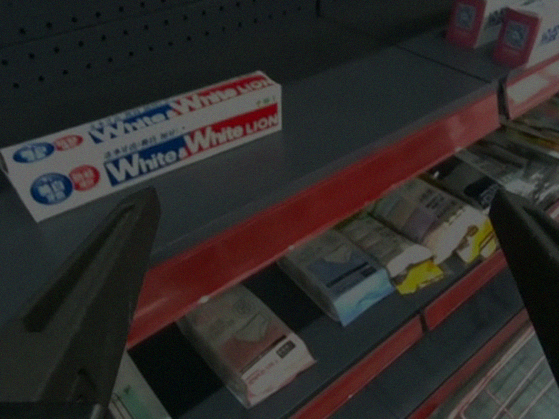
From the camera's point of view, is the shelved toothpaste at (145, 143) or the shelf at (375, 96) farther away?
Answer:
The shelf.
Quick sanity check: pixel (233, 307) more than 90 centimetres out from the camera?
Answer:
No.
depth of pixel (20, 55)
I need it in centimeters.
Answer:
42.3 centimetres.
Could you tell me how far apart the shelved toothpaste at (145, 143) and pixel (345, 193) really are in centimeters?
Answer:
15.1 centimetres.
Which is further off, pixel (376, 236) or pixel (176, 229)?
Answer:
Pixel (376, 236).
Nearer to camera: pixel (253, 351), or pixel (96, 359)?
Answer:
Pixel (96, 359).
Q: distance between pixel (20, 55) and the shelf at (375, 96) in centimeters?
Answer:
34.5 centimetres.
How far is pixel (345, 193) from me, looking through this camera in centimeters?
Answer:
32.9 centimetres.
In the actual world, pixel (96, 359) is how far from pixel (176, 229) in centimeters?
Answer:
19.1 centimetres.
